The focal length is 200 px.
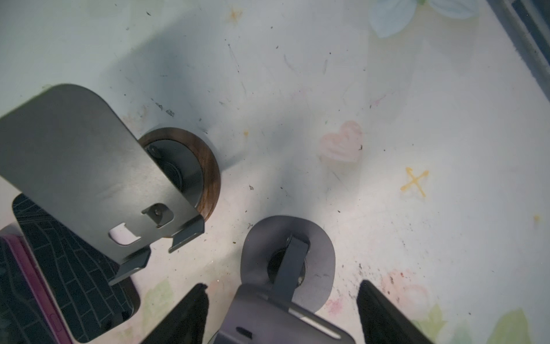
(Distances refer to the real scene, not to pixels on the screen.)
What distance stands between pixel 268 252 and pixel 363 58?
0.590 ft

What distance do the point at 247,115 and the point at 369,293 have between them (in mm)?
154

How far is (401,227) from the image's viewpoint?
6.39 inches

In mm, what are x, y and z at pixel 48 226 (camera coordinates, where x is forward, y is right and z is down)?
(192, -218, 49)

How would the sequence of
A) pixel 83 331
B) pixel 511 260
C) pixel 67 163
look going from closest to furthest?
pixel 67 163, pixel 511 260, pixel 83 331

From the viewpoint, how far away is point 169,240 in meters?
0.185

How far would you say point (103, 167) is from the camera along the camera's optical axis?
0.114m

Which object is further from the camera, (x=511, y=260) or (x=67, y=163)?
(x=511, y=260)

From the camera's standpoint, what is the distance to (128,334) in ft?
0.610

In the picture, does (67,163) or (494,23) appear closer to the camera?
(67,163)

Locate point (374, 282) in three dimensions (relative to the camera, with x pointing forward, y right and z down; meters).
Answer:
(0.162, 0.085, 0.089)

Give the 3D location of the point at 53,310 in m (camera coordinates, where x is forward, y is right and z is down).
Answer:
(0.193, -0.218, 0.127)

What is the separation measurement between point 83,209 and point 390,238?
0.725ft

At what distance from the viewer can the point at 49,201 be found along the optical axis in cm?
11.5

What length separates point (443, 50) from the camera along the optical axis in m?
0.165

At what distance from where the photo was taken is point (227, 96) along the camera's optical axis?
18.5 centimetres

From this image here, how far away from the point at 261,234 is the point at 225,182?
0.179 ft

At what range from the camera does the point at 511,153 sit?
0.510 feet

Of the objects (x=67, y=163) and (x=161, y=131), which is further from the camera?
(x=161, y=131)

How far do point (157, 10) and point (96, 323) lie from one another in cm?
28.4

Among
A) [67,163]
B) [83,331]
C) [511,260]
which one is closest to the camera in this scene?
[67,163]

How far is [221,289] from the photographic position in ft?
0.580

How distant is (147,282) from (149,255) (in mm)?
72
